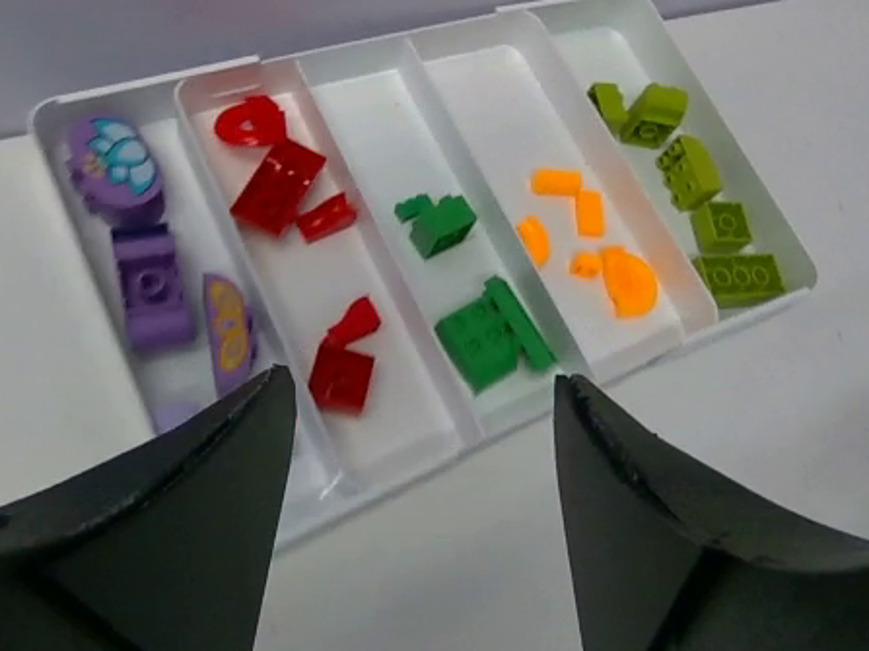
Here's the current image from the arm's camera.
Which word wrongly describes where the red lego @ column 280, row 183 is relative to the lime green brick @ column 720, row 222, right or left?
Right

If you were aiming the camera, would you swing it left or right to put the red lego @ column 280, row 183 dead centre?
Left

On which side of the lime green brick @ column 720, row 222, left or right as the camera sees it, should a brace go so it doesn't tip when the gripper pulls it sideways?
Left

